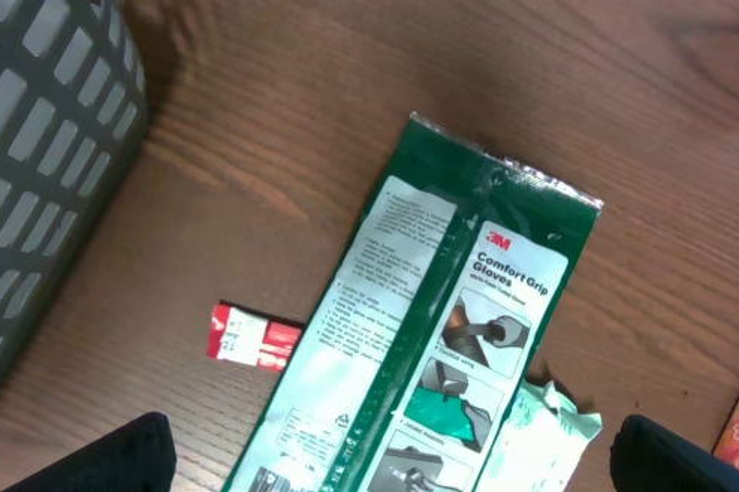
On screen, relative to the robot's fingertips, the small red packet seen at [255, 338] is higher.
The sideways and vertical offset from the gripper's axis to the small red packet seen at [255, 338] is 3.3 inches to the left and 3.9 inches down.
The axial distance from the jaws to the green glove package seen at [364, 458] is 5.3 inches.
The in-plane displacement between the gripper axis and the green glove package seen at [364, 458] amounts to 0.6 inches to the left and 6.0 inches down.
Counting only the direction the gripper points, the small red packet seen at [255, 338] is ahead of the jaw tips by 7.2 inches.
